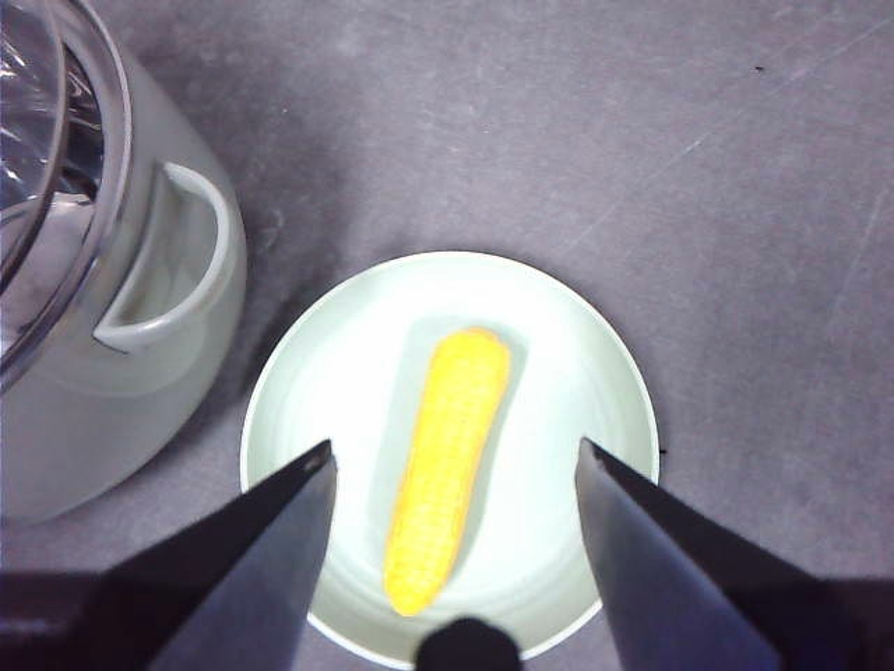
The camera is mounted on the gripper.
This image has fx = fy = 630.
Does the end effector need a leftward or rightward shift to align with the plate at x=599, y=376?
Answer: right
What do the fingertips have to move, sideways, up/down and forward/back, to reach the corn at x=449, y=460? Give it in cm. No need to be exact.
Answer: left 0 centimeters / down 9 centimeters / forward 13 centimeters
In the approach direction, what's the distance between the fingertips and the plate at x=599, y=376? Give it in cm. No need to be exact.
Answer: around 18 centimeters
